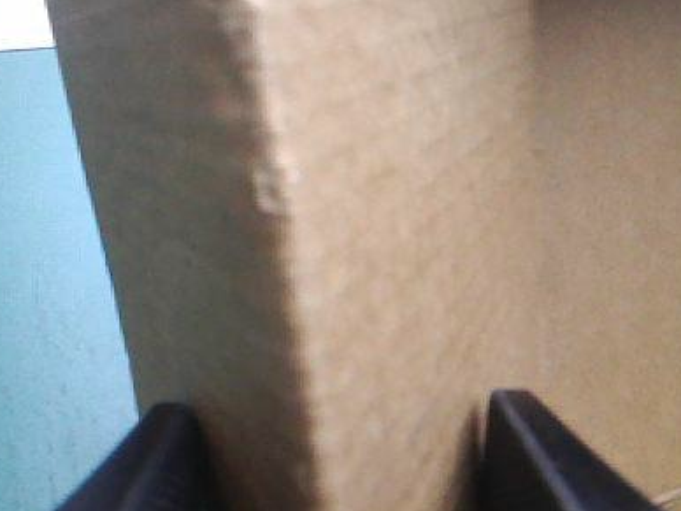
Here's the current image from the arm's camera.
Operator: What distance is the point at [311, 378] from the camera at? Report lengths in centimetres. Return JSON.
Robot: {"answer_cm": 8.4}
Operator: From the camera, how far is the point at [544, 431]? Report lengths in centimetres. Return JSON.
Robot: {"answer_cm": 10.3}
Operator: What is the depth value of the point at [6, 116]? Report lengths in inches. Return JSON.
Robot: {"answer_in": 21.2}
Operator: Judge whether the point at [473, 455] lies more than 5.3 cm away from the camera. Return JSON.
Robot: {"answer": true}
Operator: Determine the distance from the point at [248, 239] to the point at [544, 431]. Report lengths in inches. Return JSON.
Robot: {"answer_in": 1.8}
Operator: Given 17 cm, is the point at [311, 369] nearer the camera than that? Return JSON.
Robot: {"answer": true}
